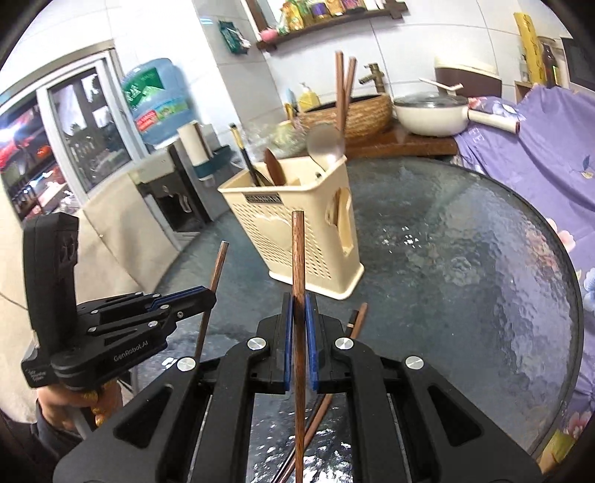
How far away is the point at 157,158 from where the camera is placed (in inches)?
29.71

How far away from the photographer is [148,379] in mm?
243

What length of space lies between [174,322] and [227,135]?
3.144ft

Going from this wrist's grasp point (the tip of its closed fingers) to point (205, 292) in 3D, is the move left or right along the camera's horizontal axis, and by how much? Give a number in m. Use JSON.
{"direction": "left", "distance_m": 0.078}

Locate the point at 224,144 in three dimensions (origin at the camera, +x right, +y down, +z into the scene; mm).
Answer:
(-335, -436, 952)

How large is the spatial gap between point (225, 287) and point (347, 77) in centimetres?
34.6

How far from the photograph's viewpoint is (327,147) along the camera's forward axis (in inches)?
7.79

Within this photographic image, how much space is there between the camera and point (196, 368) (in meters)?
0.06

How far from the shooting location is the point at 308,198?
187 millimetres

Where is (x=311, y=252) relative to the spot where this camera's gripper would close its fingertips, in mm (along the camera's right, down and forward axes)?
(14, -23, 113)

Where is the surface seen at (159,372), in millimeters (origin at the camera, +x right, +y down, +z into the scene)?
(-205, 197, 251)

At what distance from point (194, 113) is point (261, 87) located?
0.36 meters

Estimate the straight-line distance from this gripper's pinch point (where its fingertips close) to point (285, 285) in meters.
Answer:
0.20

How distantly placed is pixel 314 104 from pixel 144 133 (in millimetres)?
815

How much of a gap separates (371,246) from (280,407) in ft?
0.82

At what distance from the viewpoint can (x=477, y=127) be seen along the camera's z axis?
1.570 feet

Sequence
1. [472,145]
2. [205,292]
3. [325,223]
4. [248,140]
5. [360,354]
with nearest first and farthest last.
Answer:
[360,354]
[205,292]
[325,223]
[472,145]
[248,140]

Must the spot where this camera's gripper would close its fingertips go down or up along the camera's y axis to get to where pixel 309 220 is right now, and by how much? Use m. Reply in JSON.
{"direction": "up", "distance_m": 0.053}

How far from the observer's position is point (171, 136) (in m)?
0.81

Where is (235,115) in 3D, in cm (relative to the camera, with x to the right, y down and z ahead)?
(-25.9, -52.1, 83.4)

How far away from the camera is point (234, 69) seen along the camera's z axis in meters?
0.78

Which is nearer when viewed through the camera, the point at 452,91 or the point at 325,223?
the point at 325,223

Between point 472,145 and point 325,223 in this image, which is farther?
point 472,145

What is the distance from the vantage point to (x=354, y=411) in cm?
5.0

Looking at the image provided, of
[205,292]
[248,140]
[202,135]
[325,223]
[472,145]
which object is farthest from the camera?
[248,140]

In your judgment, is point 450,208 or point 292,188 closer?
point 292,188

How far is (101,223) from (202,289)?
979mm
